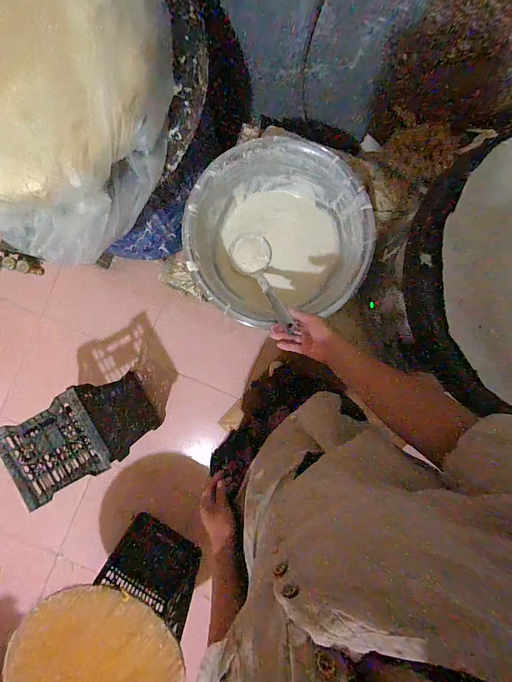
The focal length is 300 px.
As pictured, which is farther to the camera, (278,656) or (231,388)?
(231,388)

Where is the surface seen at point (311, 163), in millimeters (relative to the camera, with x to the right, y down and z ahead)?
(127, -406, 685)

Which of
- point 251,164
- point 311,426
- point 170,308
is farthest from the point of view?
point 170,308

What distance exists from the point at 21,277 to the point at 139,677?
1.546 m

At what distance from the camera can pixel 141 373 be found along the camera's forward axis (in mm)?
1343

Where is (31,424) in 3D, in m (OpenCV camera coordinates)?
(-0.705, 0.265, 0.924)

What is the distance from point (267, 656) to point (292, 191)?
80.5 centimetres

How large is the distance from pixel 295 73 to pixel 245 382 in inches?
42.00

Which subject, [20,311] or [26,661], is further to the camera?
[20,311]

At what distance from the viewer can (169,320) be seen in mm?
1363

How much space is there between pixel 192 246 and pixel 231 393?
83.6 cm

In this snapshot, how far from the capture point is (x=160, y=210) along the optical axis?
32.65 inches

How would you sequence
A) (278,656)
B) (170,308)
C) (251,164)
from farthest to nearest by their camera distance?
(170,308) > (251,164) > (278,656)

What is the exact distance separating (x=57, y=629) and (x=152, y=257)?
117.4 centimetres

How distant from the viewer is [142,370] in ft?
4.415

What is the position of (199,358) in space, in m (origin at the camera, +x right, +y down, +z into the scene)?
(-0.266, 0.082, 1.385)

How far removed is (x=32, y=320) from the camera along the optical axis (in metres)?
1.411

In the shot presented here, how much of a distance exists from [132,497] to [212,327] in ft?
2.803

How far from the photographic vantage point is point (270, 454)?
1.854 ft

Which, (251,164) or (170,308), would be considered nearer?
(251,164)

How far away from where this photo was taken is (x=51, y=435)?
935mm

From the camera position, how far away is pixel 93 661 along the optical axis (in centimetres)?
82.4

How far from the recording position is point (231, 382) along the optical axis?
136.5 centimetres
